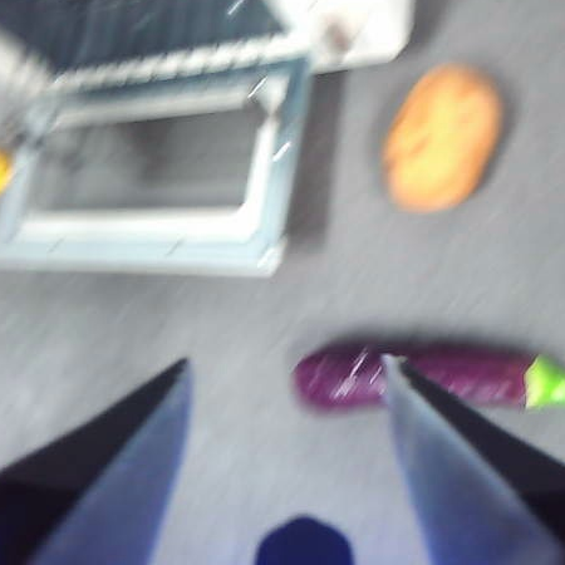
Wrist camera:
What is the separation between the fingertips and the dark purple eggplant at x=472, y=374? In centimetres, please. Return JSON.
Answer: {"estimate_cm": 22.0}
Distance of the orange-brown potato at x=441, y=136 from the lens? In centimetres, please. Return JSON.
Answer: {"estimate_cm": 34.5}
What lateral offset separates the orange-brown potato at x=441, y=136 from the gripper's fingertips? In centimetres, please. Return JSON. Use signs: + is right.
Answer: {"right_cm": 8.8}
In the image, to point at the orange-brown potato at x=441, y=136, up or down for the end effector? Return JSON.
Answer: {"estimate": "up"}
